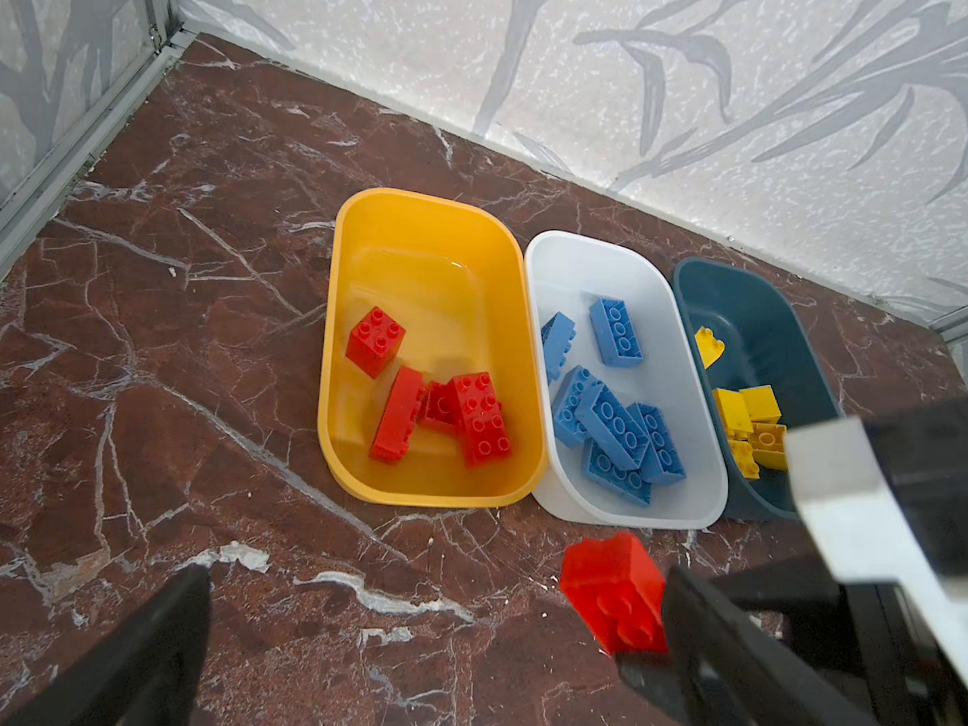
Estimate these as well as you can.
Prompt: From the camera's view, which of the two is not the leftmost: the blue bricks at pixel x=611, y=416 or the red bricks at pixel x=442, y=409?
Response: the blue bricks

Prompt: To bring the blue bricks at pixel x=611, y=416 horizontally closer to the red bricks at pixel x=442, y=409, is moving it rightward in the image the wrong way?
Response: yes

